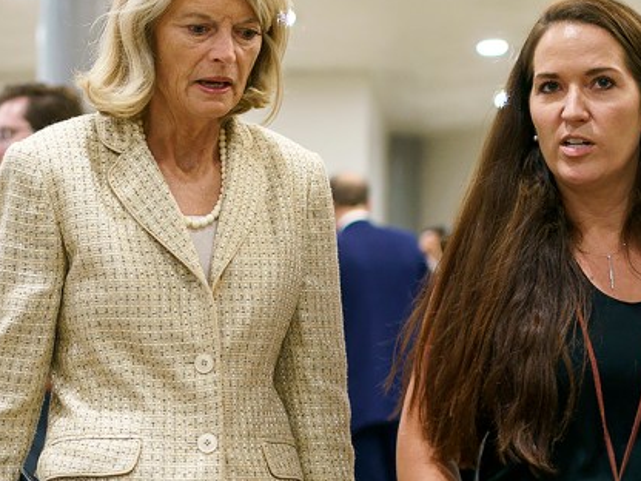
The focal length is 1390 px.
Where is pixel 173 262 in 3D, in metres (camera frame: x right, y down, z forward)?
(-0.20, 0.03, 1.93)

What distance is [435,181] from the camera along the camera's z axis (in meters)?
17.2

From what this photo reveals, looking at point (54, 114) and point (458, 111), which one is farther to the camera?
point (458, 111)

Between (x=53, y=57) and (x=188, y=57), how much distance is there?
11.7 feet

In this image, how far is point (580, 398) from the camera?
2.02 m

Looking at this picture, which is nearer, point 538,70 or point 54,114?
point 538,70

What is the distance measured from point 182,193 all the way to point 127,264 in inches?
6.7

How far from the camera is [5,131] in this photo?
358 centimetres

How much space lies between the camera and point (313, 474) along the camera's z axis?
201cm

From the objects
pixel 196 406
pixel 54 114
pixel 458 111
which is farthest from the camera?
pixel 458 111

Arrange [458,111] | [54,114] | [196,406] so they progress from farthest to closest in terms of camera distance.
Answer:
[458,111]
[54,114]
[196,406]

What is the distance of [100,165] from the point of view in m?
1.99

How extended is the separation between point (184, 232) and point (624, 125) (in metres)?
0.69

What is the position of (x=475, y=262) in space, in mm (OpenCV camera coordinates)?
(242, 35, 2218)

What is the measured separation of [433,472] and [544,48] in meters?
0.67

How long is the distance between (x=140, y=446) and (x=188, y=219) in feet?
1.11

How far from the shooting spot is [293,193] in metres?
2.09

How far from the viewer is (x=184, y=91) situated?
77.9 inches

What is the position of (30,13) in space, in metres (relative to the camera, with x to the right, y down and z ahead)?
(-2.22, -1.74, 10.60)

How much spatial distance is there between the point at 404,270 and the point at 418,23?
238 inches

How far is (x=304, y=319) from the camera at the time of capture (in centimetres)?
206

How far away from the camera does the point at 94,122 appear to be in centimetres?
204

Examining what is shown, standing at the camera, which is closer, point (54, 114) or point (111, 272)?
point (111, 272)
